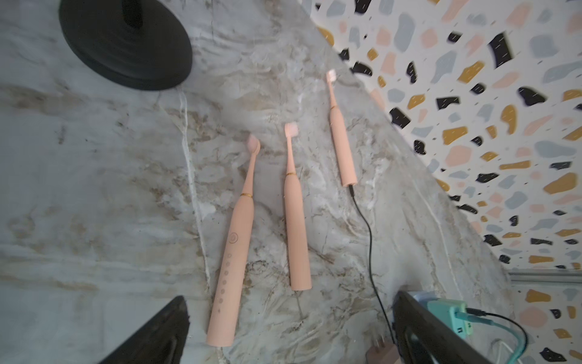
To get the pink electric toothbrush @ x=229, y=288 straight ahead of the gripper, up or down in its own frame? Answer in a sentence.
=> Shift down.
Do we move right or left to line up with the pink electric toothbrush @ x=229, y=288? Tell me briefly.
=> Looks like left.
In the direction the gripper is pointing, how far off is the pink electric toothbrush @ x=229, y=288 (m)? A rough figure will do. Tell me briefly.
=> 0.07 m more.
